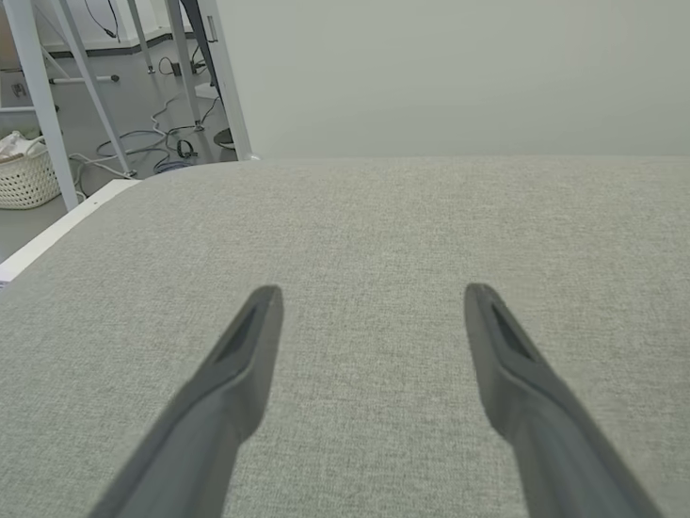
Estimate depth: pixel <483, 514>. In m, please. 0.175m
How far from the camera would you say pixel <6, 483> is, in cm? 21.0cm
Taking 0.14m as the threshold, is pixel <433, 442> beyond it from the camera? yes
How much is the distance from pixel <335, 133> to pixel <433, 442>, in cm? 59.3cm
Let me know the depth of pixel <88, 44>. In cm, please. 240.8cm
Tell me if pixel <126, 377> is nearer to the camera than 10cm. no
